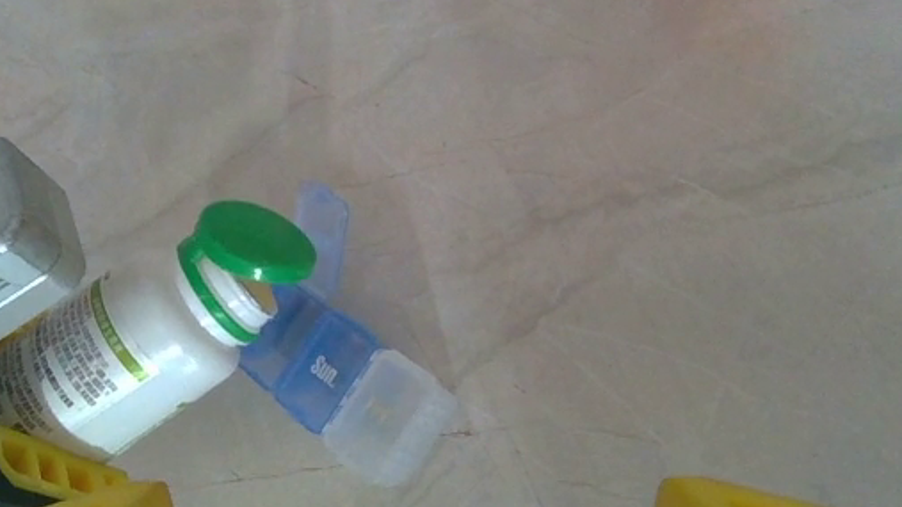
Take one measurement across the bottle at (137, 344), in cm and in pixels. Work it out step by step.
True span ≈ 4.6 cm
Opposite edges: (94, 281), (180, 407)
Span in pixels = sqrt((180 - 94)^2 + (407 - 281)^2) = 153 px
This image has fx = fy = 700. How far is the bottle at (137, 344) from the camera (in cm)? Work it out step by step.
Distance = focal length * true span / span in pixels = 700 * 4.6 / 153 = 21.0 cm
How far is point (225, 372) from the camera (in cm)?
21.5
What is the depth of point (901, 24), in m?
0.229
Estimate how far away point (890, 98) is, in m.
0.221
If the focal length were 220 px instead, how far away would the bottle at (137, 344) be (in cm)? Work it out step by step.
Distance = focal length * true span / span in pixels = 220 * 4.6 / 153 = 6.6 cm
